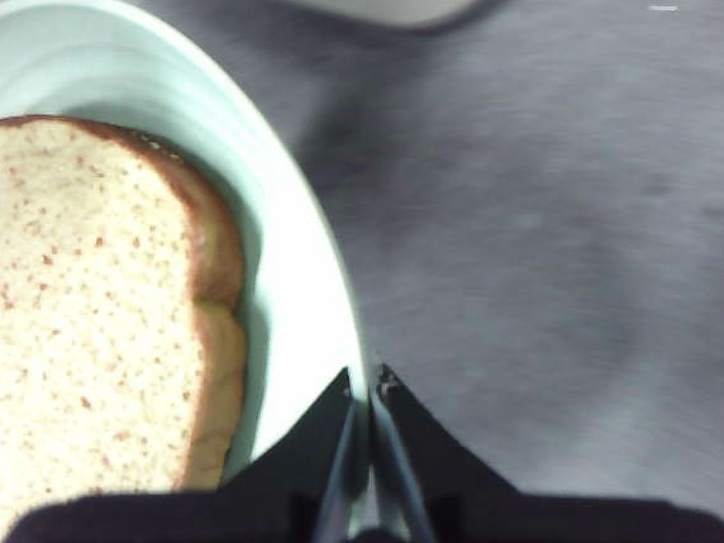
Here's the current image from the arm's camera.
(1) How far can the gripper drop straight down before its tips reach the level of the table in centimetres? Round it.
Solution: 14 cm.
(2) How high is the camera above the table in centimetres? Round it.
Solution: 27 cm.
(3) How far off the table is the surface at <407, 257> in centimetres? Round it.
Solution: 0 cm.
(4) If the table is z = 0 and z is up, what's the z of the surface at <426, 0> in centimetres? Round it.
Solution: 3 cm.
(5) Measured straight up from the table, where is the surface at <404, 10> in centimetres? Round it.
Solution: 3 cm.
